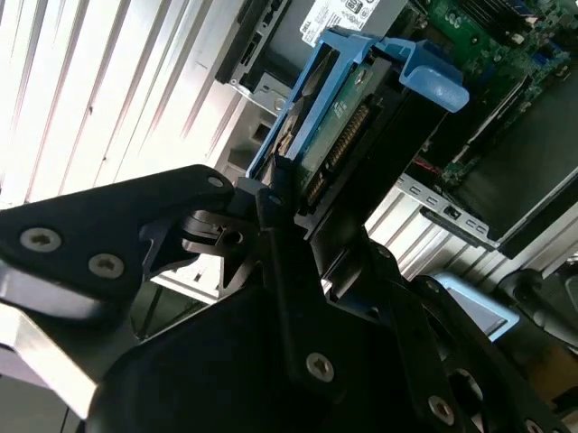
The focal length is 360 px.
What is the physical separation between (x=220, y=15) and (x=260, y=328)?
43.4 cm

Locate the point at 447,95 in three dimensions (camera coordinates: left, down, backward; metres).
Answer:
(-0.046, -0.034, -0.102)

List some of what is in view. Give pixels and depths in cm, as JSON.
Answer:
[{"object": "disk", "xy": [348, 116], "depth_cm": 12.5}]

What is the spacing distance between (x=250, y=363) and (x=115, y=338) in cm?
2.6

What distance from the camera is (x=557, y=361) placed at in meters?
1.882

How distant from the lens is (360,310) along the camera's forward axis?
0.107 metres

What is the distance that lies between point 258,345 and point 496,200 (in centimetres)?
44.8

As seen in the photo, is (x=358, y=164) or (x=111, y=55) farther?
(x=111, y=55)

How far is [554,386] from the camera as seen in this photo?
6.043 feet

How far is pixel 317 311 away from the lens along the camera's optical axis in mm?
77

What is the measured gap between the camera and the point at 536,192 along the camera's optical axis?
0.376m

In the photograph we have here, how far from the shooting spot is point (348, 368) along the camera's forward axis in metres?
0.068

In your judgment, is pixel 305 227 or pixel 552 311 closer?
pixel 305 227

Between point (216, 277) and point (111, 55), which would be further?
point (216, 277)

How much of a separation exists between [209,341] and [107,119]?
0.490 metres

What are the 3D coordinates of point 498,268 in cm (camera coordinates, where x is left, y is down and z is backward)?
(-37.0, 9.4, -62.3)

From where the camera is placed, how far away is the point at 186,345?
6.4 centimetres

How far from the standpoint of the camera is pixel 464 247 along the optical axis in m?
0.598
